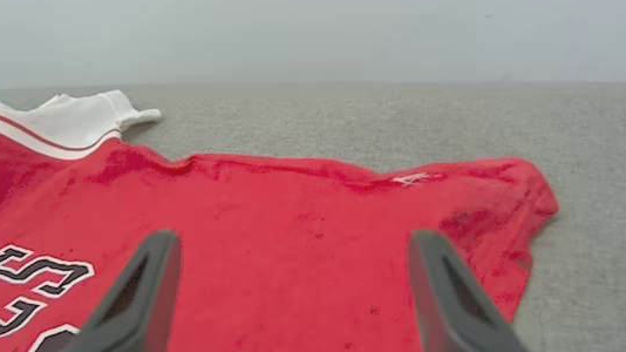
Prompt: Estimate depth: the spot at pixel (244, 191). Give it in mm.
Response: Around 334 millimetres.

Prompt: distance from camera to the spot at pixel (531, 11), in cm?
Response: Somewhere near 56.1 centimetres.

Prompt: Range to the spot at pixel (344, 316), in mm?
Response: Depth: 248 millimetres.

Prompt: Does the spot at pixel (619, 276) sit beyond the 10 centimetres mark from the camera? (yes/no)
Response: yes

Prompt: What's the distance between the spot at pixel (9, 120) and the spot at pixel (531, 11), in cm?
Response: Best guess: 46.4 centimetres.

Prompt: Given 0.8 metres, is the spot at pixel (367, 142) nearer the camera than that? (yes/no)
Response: yes

